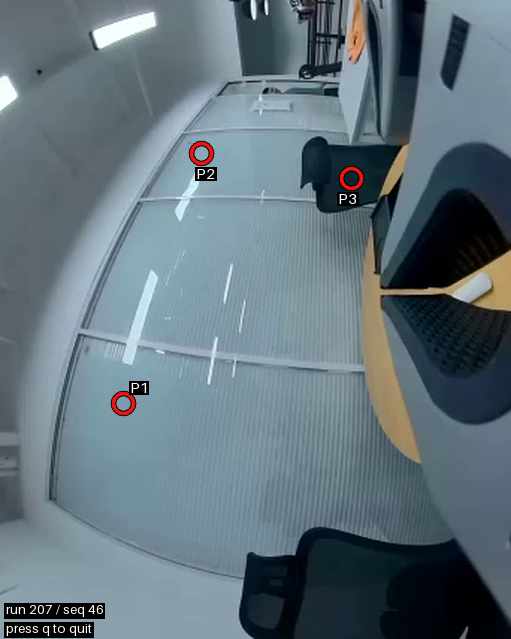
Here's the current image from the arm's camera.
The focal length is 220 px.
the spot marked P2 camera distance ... 1.7 m
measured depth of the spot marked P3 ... 1.0 m
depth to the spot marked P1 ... 1.0 m
